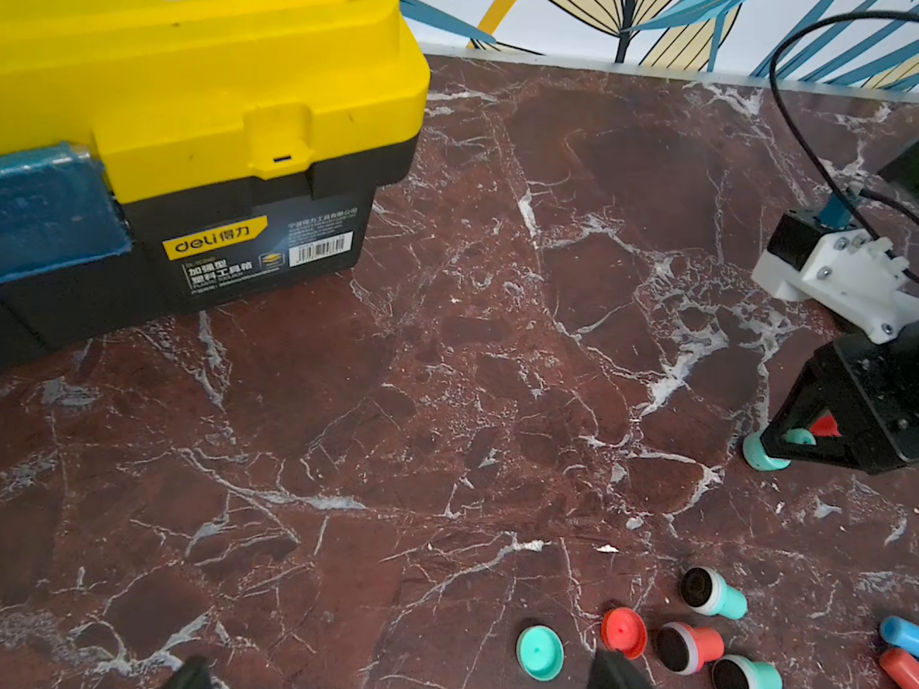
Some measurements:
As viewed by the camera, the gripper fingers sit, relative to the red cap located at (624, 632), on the left.
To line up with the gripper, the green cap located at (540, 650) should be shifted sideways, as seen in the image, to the left.
